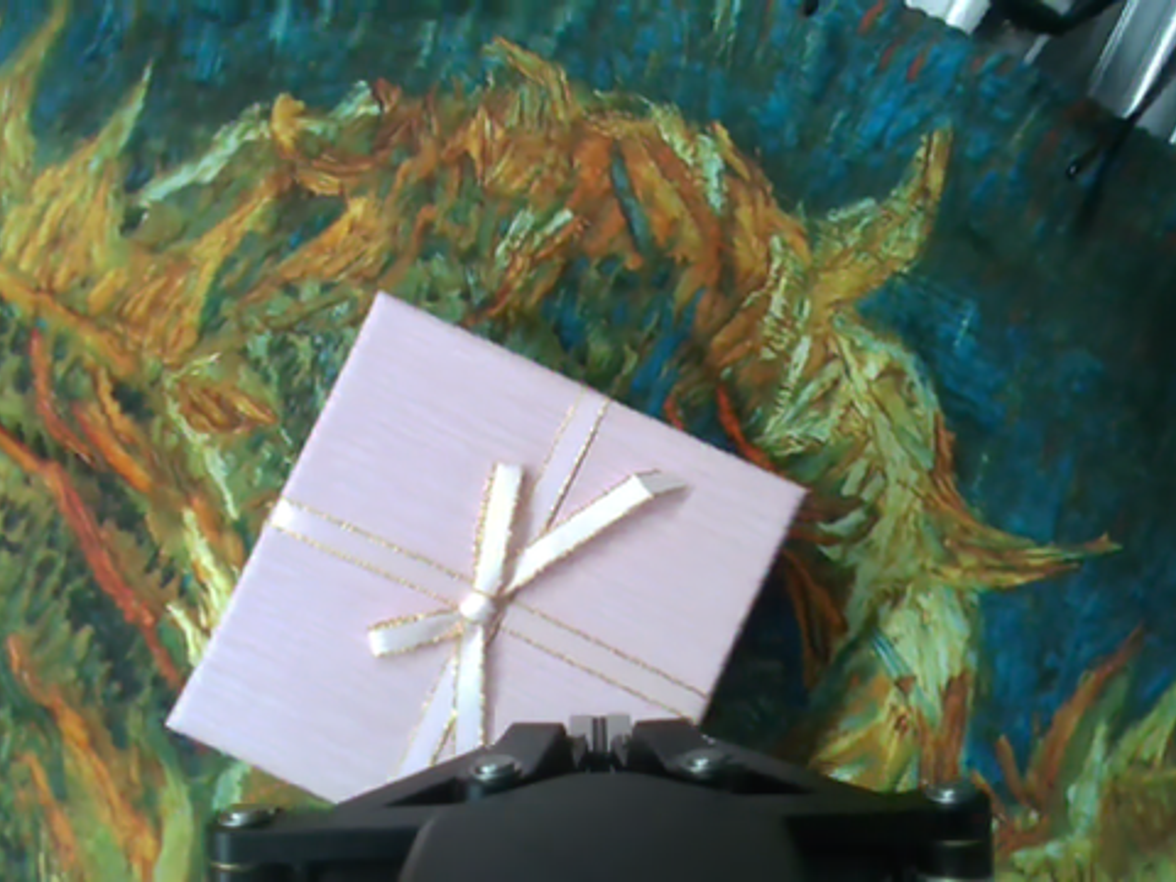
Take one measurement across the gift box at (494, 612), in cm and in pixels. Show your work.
Real size: about 14.9 cm
Opposite edges: (275, 509), (703, 710)
Size in the image = sqrt((703 - 275)^2 + (710 - 509)^2) = 473 px
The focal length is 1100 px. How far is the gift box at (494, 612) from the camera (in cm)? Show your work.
Distance = focal length * real size / size in the image = 1100 * 14.9 / 473 = 34.7 cm
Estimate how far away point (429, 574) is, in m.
0.34
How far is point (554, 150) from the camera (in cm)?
42.7
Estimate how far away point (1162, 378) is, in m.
0.44
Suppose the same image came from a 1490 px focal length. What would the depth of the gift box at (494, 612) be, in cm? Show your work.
Distance = focal length * real size / size in the image = 1490 * 14.9 / 473 = 46.9 cm
